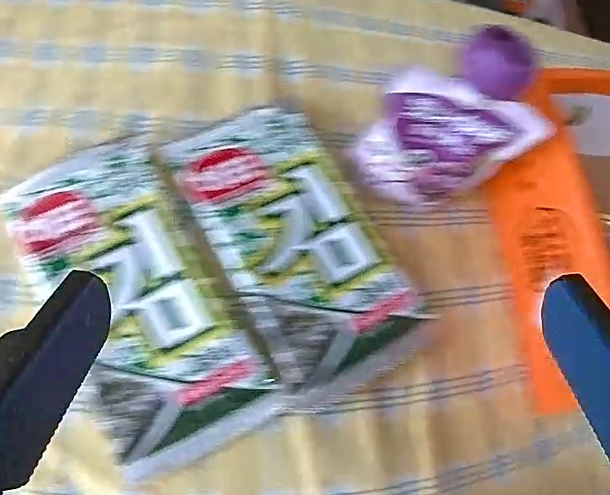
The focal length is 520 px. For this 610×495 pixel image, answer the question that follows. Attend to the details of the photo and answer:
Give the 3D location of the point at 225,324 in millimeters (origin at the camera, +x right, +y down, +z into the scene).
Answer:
(-33, 33, 217)

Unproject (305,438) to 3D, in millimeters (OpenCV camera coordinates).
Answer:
(-1, 86, 220)

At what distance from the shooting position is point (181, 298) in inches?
8.47

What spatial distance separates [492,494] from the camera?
0.23m

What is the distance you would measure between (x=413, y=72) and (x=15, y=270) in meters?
0.20

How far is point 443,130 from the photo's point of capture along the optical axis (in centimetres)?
22.6

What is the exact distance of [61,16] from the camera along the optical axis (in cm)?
26.3

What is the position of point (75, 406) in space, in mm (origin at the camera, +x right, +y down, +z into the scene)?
(-97, 73, 202)

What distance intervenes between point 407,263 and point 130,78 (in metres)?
0.18

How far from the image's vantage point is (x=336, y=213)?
250mm

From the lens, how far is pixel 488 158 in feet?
0.78

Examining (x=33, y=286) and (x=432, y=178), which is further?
(x=432, y=178)

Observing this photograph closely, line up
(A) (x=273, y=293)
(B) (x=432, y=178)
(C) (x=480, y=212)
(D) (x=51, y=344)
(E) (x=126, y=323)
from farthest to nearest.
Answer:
(C) (x=480, y=212)
(B) (x=432, y=178)
(A) (x=273, y=293)
(E) (x=126, y=323)
(D) (x=51, y=344)

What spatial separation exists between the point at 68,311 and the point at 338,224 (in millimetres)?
168

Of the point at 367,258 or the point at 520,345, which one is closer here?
the point at 367,258

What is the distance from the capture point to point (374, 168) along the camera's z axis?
255mm

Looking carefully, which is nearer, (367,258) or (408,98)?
(408,98)

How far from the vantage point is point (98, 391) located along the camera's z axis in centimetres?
19.5

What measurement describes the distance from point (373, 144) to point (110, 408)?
168 mm

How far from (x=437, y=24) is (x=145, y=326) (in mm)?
286

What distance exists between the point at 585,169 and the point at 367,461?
249 millimetres

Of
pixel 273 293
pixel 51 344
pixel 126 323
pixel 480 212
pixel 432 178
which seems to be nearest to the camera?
pixel 51 344

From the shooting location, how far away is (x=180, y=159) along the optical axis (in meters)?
0.25
